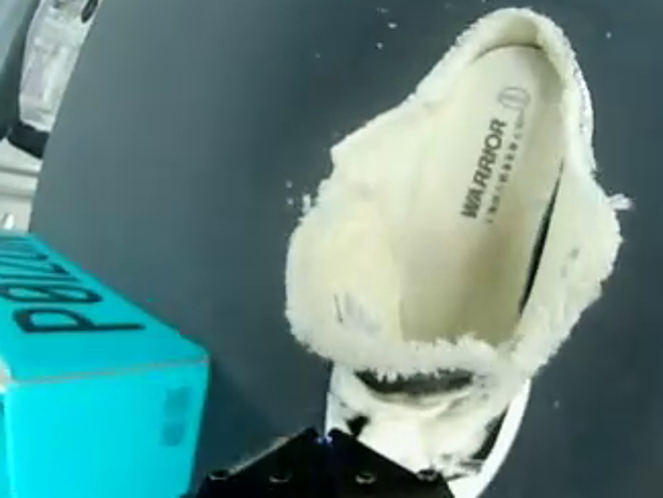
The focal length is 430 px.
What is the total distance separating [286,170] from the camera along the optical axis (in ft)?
0.937

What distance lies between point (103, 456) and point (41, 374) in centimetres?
7.5

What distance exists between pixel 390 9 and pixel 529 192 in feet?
0.547

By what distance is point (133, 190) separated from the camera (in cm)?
37.1

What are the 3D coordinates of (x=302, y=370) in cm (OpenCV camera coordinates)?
(-1.8, 7.6, 26.3)

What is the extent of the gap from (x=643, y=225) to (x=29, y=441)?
13.49 inches

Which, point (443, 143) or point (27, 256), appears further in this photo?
point (27, 256)

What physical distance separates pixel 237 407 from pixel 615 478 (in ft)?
0.812

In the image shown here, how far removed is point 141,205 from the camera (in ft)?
1.186

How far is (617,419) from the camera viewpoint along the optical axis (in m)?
0.172

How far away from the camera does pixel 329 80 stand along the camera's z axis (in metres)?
0.276

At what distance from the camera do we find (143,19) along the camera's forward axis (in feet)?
1.363

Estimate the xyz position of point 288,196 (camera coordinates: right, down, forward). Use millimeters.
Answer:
(-28, -34, 282)

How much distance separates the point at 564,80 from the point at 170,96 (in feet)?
1.070

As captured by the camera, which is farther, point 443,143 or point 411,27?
point 411,27

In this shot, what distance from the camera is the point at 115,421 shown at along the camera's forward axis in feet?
0.750

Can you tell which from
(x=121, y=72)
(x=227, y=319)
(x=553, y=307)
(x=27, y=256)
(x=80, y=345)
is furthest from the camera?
(x=121, y=72)

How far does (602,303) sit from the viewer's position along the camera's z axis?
18.5 cm

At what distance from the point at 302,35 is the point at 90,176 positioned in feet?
0.931

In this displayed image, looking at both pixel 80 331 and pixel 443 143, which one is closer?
pixel 443 143

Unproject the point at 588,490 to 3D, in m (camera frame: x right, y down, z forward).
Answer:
(0.137, 0.124, 0.172)

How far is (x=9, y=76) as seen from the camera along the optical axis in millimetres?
810

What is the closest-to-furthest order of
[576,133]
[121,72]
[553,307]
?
[553,307] < [576,133] < [121,72]
